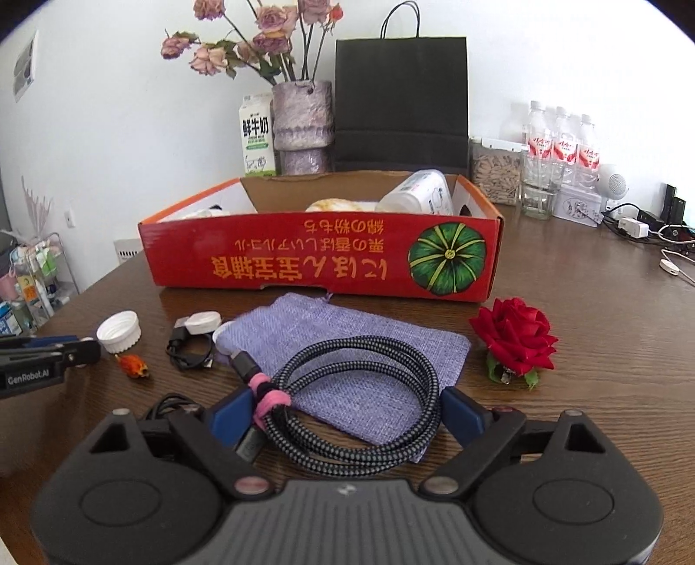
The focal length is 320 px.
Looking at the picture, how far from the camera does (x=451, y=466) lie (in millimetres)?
63

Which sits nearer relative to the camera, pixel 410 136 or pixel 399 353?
pixel 399 353

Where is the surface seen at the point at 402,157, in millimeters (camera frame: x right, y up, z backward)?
(102, 295, -558)

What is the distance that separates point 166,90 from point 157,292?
808 millimetres

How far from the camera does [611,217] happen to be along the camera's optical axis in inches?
20.05

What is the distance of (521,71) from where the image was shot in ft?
1.529

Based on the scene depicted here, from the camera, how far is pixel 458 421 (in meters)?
0.115

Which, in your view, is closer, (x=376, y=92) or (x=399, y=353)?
(x=399, y=353)

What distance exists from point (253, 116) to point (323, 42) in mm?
239

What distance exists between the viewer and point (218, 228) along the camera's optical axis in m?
0.250

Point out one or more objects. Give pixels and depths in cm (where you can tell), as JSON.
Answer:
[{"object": "purple pouch", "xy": [333, 398], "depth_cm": 17.4}, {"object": "red rose", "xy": [515, 339], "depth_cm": 17.7}, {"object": "red cardboard box", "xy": [304, 261], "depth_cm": 25.5}, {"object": "coiled braided cable", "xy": [361, 391]}]

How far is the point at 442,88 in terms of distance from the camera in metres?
0.461

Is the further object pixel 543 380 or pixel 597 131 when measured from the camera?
pixel 597 131

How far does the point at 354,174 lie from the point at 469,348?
31.8 cm

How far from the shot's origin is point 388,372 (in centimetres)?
17.6

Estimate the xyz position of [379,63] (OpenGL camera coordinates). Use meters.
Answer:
(0.060, 0.470, -0.474)

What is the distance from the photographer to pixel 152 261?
0.934 feet

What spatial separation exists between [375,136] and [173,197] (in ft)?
2.241
